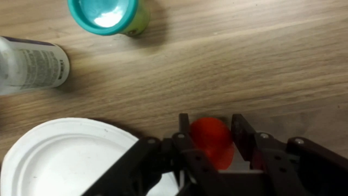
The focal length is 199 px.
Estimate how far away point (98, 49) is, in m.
0.201
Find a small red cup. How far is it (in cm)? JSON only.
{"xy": [212, 136], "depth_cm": 15.7}
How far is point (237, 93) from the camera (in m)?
0.184
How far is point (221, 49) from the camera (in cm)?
18.0
